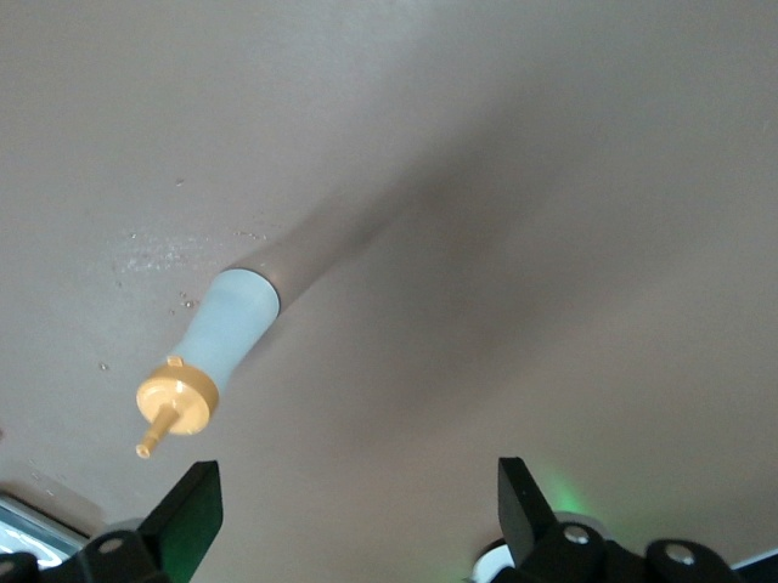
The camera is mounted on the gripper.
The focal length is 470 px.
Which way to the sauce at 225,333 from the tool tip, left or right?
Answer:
Left
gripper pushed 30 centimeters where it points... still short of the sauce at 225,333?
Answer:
Nope
